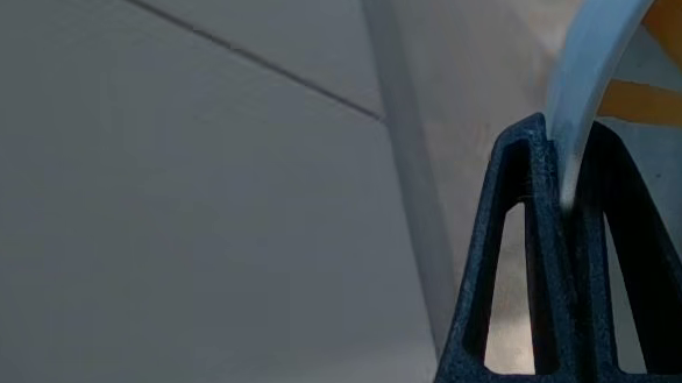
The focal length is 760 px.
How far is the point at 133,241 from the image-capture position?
362mm

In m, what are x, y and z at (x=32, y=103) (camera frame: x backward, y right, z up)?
(-0.343, -0.124, 0.037)

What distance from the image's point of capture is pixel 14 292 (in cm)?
30.6

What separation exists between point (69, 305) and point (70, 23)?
0.13 meters

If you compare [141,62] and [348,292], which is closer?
[141,62]

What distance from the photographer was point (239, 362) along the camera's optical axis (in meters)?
0.39

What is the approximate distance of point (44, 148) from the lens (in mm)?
340

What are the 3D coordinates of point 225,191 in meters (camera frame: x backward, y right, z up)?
(-0.428, -0.060, 0.000)

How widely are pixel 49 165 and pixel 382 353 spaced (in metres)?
0.25

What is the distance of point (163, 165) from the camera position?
1.294ft

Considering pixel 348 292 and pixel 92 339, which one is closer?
pixel 92 339

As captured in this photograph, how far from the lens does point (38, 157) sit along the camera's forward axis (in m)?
0.34

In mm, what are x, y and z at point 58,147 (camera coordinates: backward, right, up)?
(-346, -115, 19)

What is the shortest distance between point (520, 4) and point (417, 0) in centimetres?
10.3

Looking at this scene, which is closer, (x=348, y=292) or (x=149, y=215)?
(x=149, y=215)

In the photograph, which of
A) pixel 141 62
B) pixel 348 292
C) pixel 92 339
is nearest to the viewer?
pixel 92 339

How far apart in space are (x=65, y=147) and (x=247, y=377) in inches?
5.42

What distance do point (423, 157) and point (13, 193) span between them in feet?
1.32

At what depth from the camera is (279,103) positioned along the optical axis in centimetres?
50.2

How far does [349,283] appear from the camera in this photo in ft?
1.64

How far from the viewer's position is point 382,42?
0.71 metres

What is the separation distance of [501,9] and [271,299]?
14.34 inches

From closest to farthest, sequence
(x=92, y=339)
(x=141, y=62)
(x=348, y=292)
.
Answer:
(x=92, y=339)
(x=141, y=62)
(x=348, y=292)
